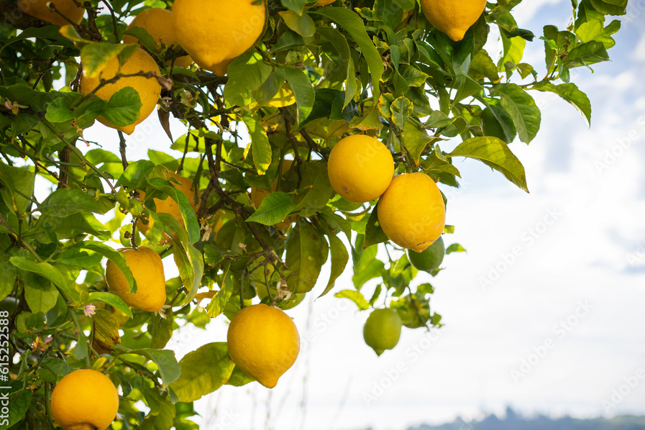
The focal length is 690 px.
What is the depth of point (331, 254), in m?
0.801
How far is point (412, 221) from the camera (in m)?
0.624
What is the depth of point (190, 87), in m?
0.688
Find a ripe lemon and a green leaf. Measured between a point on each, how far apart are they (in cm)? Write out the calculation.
Ripe lemon: pixel (135, 82), depth: about 60.2 cm
Green leaf: pixel (359, 39), depth: about 59.2 cm
Offset across the image: about 19.8 cm
Depth offset = 60.2 - 59.2 = 1.0 cm
Straight-line distance = sqrt(offset across the image^2 + depth offset^2) = sqrt(19.8^2 + 1.0^2) = 19.8 cm
